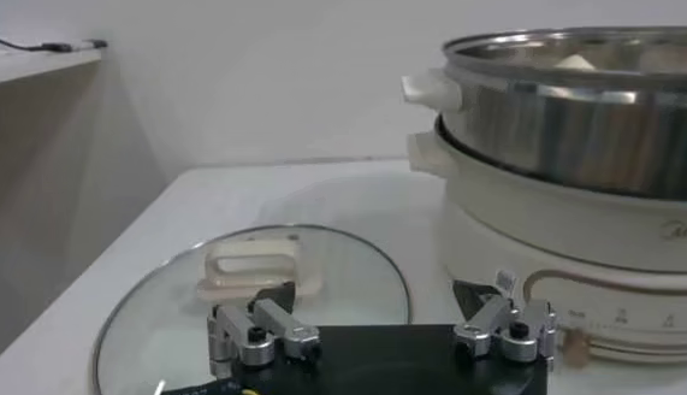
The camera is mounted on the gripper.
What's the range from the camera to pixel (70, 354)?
35.6 cm
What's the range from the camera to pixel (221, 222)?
55.2 cm
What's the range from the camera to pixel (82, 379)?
33.0 cm
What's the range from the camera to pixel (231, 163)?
72.9 cm
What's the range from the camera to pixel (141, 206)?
77.4 cm
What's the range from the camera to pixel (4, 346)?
95.1 cm
